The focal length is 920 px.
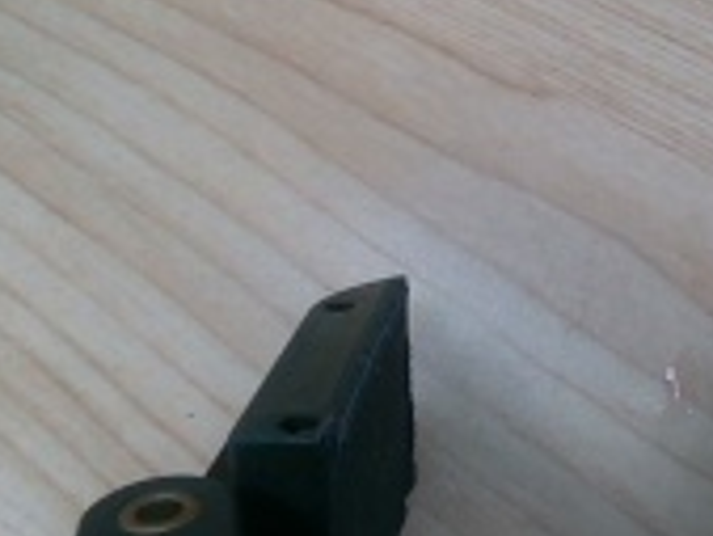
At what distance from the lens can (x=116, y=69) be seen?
0.15 metres

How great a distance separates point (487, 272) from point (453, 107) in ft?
0.09

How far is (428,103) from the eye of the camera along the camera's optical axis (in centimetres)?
13.6

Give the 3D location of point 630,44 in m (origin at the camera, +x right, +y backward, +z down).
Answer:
(0.042, -0.136, -0.034)

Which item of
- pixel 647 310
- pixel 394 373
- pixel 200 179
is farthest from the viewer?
pixel 200 179

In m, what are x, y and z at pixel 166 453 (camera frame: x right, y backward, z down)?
(-0.022, -0.115, 0.022)

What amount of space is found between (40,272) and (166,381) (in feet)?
0.08

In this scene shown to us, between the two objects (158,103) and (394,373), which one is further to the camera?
(158,103)

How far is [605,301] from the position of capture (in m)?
0.12

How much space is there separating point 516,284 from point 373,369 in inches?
1.72

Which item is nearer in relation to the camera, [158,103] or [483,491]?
[483,491]

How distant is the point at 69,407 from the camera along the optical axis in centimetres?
12.0

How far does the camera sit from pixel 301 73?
0.465ft

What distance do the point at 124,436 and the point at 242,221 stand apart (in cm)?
3.3

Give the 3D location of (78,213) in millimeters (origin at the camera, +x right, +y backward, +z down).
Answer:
(-37, -135, -7)

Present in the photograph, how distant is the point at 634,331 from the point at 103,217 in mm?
74

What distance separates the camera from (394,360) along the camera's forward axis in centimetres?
8.9

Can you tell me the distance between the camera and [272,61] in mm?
144

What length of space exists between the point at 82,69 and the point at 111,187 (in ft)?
0.08

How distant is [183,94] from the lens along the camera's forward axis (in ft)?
0.47

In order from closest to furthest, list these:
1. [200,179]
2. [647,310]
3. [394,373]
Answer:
[394,373] < [647,310] < [200,179]

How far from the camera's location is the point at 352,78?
0.459 feet
